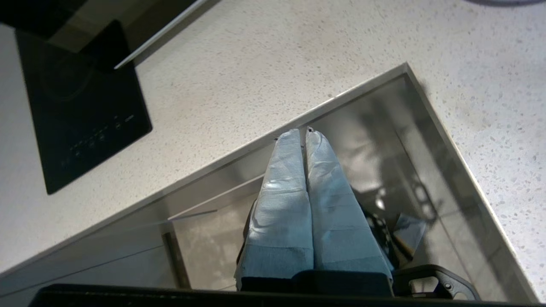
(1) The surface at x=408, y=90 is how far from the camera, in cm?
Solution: 34.0 cm
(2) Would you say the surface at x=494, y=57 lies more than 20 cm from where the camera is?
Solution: yes
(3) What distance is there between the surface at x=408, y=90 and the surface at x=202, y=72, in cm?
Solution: 30.3 cm
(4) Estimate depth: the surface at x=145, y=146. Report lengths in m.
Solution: 0.478 m
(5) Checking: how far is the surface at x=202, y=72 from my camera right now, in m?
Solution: 0.441 m
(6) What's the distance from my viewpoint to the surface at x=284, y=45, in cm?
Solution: 38.9 cm
